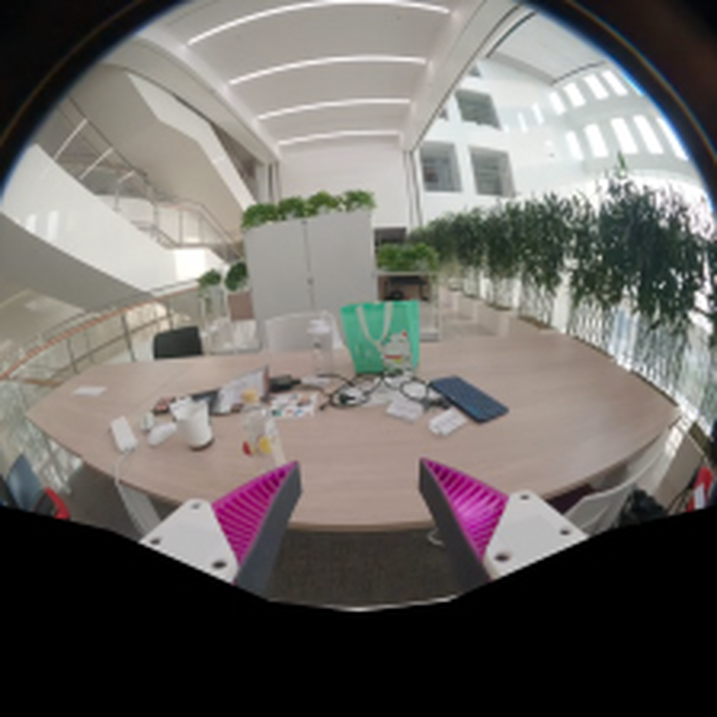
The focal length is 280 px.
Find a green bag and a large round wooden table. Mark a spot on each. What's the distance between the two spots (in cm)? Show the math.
Green bag: at (385, 334), depth ≈ 97.6 cm
Large round wooden table: at (353, 449), depth ≈ 63.2 cm
Gap across the image ≈ 31.4 cm
Depth gap = 97.6 - 63.2 = 34.4 cm
Distance = √(gap across the image² + depth gap²) = √(31.4² + 34.4²) = 46.6 cm
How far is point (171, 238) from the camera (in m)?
4.335
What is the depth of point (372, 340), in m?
0.994
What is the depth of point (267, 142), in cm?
577.0
